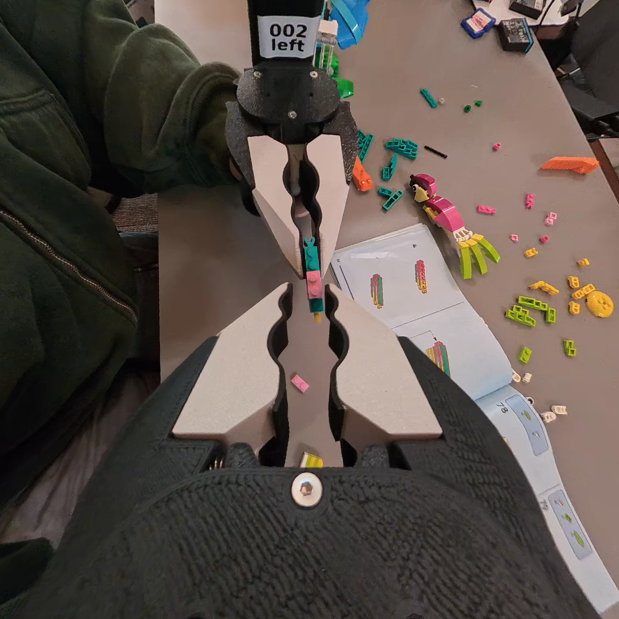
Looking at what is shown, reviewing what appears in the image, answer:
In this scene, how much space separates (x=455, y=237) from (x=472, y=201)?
0.08 m

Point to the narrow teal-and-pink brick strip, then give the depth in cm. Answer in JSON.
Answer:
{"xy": [313, 281], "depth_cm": 15.3}

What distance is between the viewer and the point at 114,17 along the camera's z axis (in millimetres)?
248

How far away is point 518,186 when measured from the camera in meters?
0.34

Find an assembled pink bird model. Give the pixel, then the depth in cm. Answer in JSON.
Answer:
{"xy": [448, 217], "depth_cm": 28.6}

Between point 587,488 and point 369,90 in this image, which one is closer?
point 587,488

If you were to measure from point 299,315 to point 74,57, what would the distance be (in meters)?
0.31

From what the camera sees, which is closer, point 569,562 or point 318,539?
point 318,539

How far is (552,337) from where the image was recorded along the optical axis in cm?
28.7

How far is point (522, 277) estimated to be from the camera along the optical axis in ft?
0.99

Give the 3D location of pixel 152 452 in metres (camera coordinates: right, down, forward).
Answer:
(-0.036, 0.033, 0.060)

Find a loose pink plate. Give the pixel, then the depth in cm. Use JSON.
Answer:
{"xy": [299, 383], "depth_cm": 24.3}

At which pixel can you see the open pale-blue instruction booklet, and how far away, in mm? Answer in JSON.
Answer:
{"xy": [432, 301], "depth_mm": 280}

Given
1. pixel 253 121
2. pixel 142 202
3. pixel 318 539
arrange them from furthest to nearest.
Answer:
pixel 142 202
pixel 253 121
pixel 318 539

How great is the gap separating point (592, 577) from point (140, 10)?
1291mm

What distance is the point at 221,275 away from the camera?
0.875 ft

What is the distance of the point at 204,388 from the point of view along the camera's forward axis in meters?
0.08

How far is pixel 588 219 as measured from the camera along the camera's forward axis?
0.34 metres

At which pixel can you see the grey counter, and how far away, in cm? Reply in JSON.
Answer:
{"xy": [207, 268], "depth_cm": 26.7}

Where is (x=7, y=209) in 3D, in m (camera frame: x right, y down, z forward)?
(-0.219, -0.073, 0.188)

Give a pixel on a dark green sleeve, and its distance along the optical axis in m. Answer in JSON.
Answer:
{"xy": [151, 110], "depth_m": 0.232}

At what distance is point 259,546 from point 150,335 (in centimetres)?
38.8

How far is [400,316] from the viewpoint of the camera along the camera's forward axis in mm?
272
